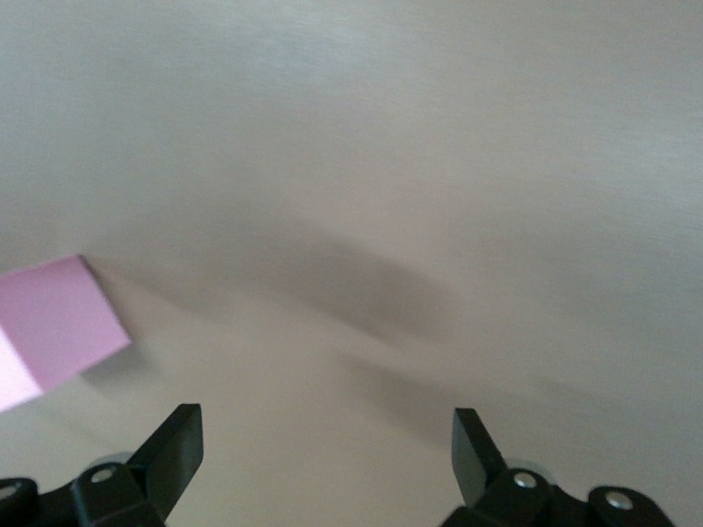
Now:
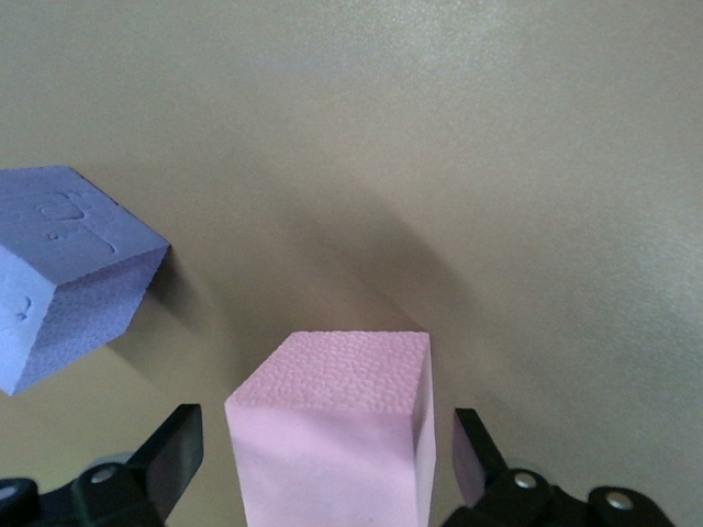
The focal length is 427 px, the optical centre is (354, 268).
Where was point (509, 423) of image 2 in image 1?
[139, 292]
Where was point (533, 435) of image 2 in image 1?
[154, 295]
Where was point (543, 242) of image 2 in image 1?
[82, 163]
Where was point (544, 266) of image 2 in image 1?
[91, 178]
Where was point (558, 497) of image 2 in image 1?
on the gripper
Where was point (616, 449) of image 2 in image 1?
[197, 283]
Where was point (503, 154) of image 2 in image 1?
[34, 120]
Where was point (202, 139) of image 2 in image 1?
out of view
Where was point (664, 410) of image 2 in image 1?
[200, 242]
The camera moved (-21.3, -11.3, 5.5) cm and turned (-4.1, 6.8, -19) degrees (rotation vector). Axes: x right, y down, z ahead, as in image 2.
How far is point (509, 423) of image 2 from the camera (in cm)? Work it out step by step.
Match in image 1: (139, 292)
Lens distortion: small
Corrected for the turn = (139, 292) rotated by (4.1, -6.8, 19) degrees = (80, 177)
Disparity in x = 80 - 509 = -429 px
Pixels from centre = 80 - 354 = -274 px
Depth = (focal length * move right - pixels from centre * move ahead) / disparity = (427 * (-21.3) - (-274) * 5.5) / (-429) = (-9095.1 - (-1507)) / (-429) = -7588.1 / (-429) = 17.7 cm
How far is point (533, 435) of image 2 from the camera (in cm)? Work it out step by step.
Match in image 1: (154, 295)
Lens distortion: small
Corrected for the turn = (154, 295) rotated by (4.1, -6.8, 19) degrees = (96, 186)
Disparity in x = 96 - 533 = -437 px
Pixels from centre = 96 - 354 = -258 px
Depth = (focal length * move right - pixels from centre * move ahead) / disparity = (427 * (-21.3) - (-258) * 5.5) / (-437) = (-9095.1 - (-1419)) / (-437) = -7676.1 / (-437) = 17.6 cm
